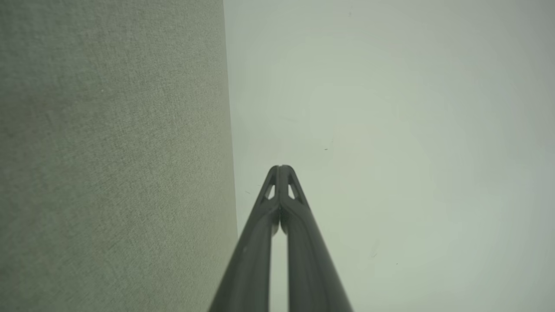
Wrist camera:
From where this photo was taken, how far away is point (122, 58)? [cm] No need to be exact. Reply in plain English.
The estimated depth of point (122, 58) from the camera is 12 cm.
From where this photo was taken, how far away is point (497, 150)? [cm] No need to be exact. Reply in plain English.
The estimated depth of point (497, 150) from the camera is 54 cm.
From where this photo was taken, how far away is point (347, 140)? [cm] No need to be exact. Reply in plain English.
The estimated depth of point (347, 140) from the camera is 61 cm.
